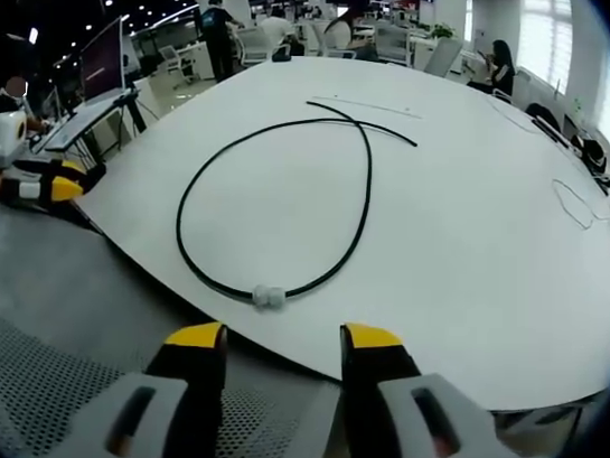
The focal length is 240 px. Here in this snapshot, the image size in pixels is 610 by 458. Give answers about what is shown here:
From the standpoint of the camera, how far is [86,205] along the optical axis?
36.0 centimetres

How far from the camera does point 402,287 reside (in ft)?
0.773

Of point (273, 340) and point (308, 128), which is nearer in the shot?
point (273, 340)

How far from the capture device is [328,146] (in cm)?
40.5

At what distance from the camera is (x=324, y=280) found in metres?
0.245

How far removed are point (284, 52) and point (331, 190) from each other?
2.990 meters

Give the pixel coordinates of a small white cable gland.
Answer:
[268, 293]

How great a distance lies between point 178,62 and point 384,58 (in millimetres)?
3570

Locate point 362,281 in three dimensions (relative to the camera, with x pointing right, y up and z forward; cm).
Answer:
(6.1, -5.6, 24.3)

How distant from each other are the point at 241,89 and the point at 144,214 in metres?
0.566

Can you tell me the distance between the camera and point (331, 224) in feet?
0.963

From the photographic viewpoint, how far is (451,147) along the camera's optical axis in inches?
15.84

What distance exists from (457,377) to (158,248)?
0.396 m

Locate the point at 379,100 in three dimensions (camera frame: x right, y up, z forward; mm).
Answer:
(209, 343, 548)

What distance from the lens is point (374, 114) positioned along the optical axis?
48.8 cm

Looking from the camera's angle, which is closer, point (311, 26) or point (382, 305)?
point (382, 305)

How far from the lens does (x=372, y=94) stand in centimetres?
57.7

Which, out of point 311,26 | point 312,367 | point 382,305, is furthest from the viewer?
point 311,26
